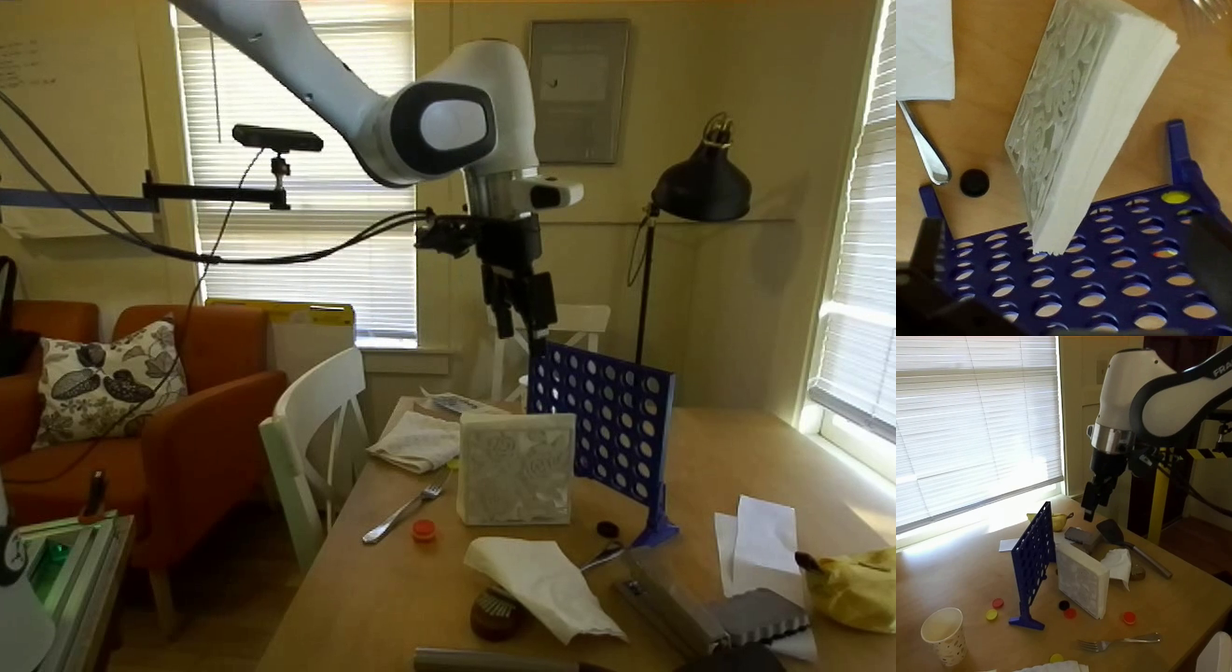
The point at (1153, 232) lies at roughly 41 cm from the camera.
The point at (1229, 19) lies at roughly 44 cm from the camera.
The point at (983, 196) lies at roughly 48 cm from the camera.
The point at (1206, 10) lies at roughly 43 cm from the camera.
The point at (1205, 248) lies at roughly 16 cm from the camera.
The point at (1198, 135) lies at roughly 49 cm from the camera.
